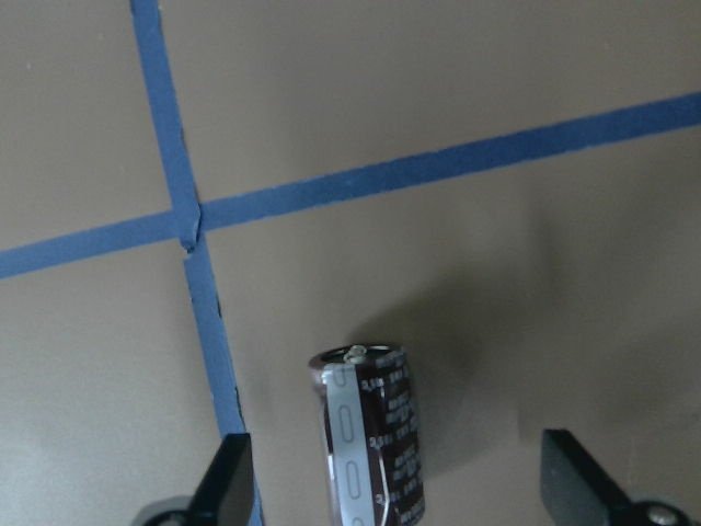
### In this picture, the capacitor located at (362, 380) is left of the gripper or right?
Left for the capacitor.

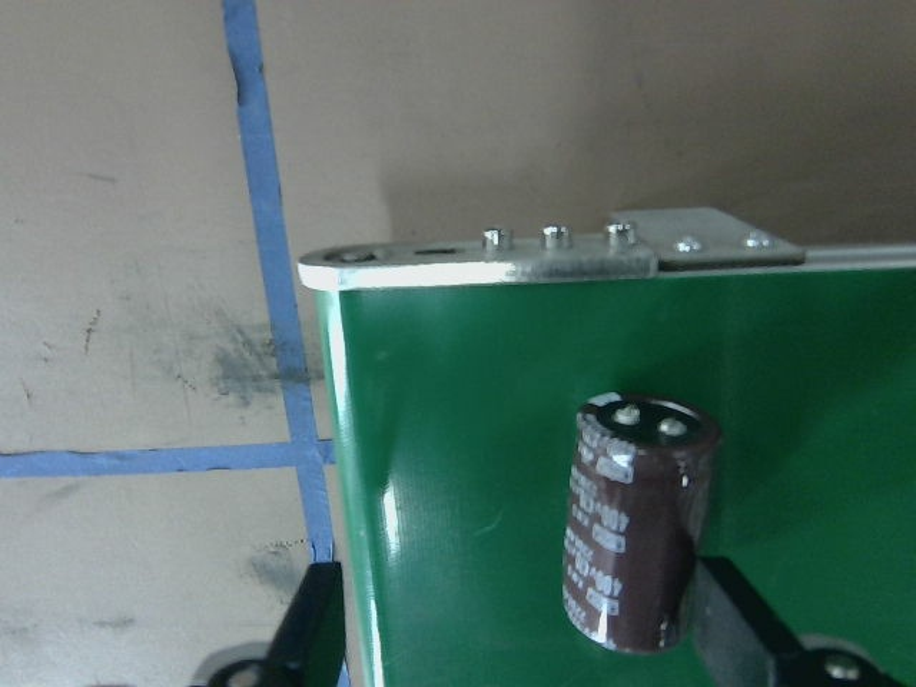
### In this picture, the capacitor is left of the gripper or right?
Right for the capacitor.

